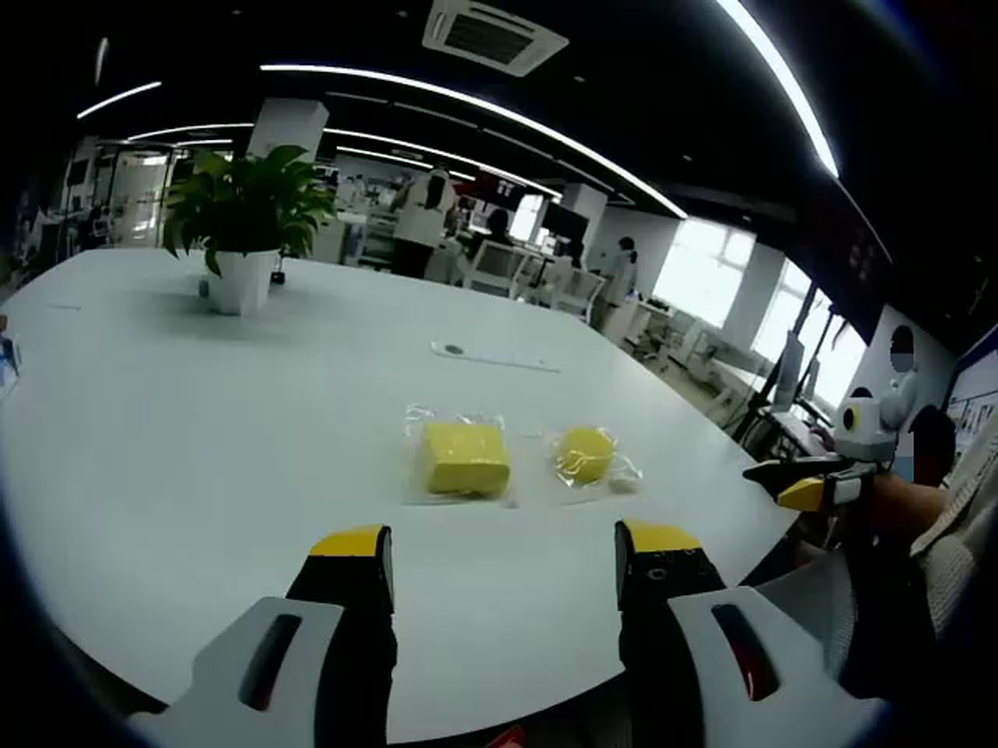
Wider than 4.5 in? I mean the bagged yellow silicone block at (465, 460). No.
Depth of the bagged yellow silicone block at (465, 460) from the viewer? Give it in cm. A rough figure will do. 33 cm.
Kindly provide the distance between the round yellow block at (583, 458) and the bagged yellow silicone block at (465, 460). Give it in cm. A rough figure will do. 17 cm.
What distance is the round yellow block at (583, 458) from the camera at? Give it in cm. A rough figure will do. 41 cm.
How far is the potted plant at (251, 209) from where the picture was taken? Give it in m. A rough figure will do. 0.39 m.
